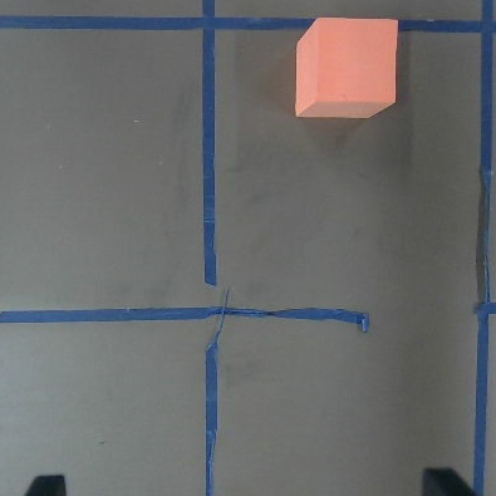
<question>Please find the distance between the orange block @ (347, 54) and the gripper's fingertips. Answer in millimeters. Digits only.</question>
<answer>358</answer>
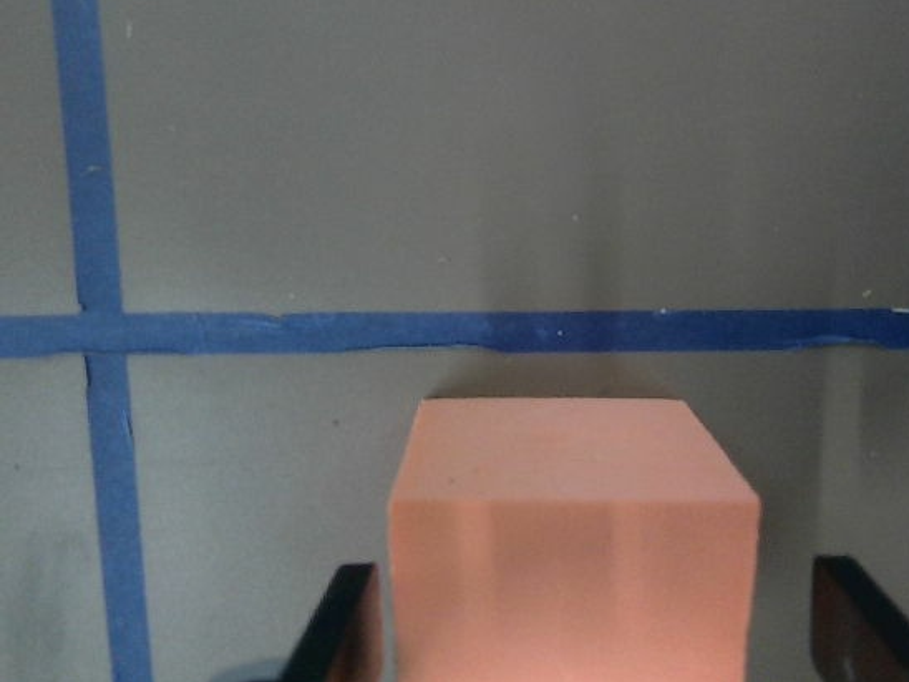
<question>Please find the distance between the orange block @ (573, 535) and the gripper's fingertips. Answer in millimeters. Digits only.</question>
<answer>40</answer>
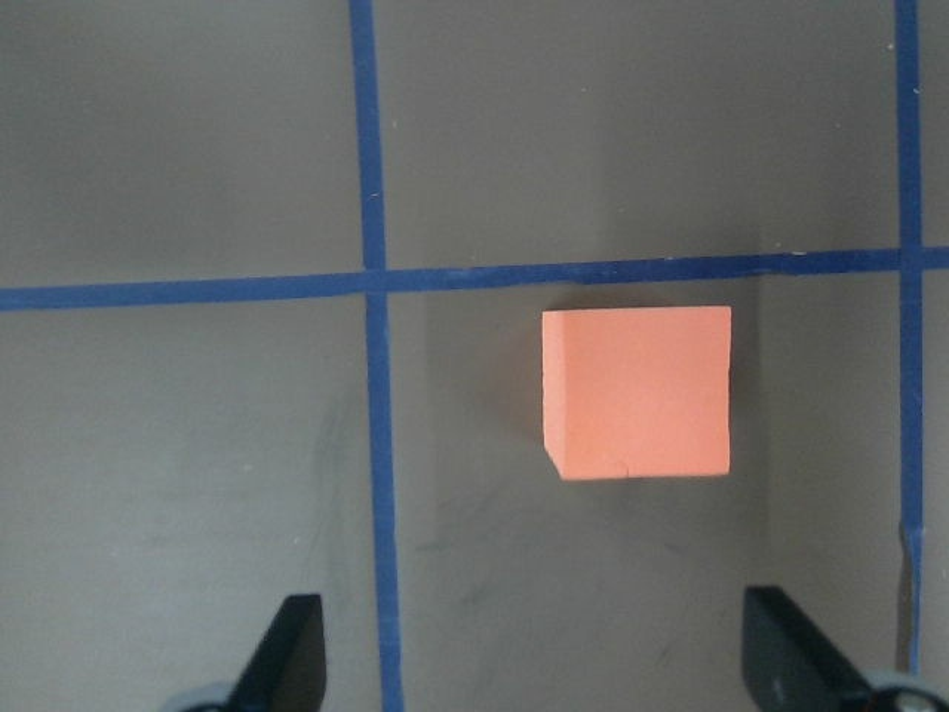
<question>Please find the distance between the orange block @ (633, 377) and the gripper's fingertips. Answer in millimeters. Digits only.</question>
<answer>106</answer>
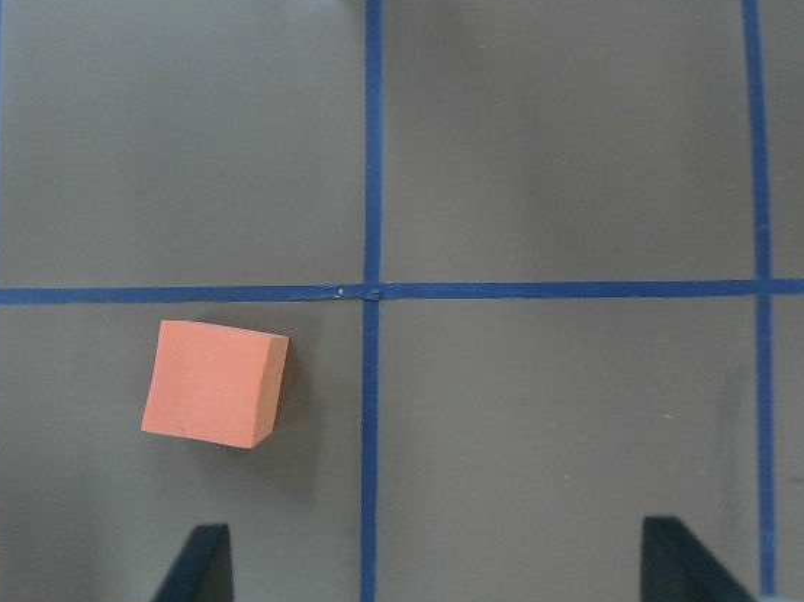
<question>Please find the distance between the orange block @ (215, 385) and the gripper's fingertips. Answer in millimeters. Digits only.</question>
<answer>221</answer>
